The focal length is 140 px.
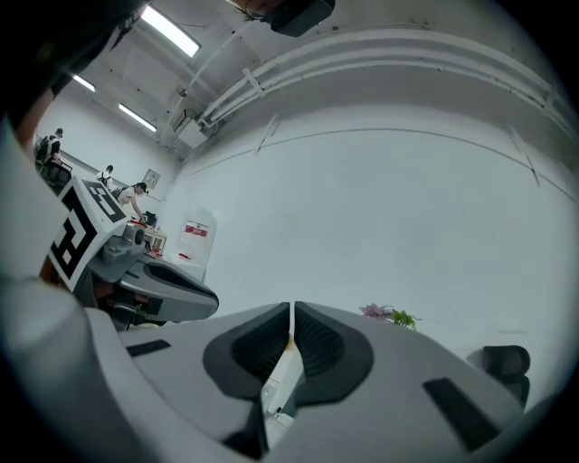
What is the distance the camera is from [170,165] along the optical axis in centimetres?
322.1

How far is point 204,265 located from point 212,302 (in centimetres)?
120.5

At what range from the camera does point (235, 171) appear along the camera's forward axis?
1.34 meters

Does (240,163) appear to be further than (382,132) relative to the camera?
Yes

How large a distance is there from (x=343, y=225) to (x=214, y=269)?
103.4 centimetres

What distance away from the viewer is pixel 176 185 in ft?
8.80

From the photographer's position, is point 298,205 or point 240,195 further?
point 240,195

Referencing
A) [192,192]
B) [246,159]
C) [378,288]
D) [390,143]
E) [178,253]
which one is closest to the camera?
[378,288]

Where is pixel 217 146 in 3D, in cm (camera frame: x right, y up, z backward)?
(-132.8, 159.4, -203.5)

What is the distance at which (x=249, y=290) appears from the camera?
81.5cm

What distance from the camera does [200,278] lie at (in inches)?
41.08

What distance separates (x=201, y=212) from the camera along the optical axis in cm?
109.9

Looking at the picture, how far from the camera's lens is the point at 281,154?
107.0cm

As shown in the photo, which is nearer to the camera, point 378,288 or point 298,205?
point 378,288

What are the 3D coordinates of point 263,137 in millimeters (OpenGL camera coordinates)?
(-306, 1085, -1316)

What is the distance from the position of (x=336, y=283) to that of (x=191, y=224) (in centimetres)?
118.6

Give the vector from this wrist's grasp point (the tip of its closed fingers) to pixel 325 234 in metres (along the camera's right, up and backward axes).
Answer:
(0.185, 0.051, -0.594)

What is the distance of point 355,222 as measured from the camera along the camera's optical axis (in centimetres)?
64.5

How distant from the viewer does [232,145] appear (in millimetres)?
1663

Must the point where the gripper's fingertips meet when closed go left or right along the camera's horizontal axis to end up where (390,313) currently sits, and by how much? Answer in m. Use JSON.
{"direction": "right", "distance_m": 0.234}

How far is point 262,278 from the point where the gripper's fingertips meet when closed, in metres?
0.74

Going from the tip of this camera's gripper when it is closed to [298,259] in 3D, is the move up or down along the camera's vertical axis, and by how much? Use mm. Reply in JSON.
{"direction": "down", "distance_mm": 86}

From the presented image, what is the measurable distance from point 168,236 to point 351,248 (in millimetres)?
2738

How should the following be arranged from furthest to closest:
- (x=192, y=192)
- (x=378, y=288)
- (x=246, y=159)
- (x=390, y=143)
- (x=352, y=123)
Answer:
(x=192, y=192), (x=246, y=159), (x=352, y=123), (x=390, y=143), (x=378, y=288)

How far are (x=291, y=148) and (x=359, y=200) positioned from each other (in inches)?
29.32

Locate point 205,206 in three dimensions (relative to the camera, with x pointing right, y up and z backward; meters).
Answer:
(-1.005, 0.326, -1.438)

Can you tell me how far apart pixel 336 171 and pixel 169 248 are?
2501 mm
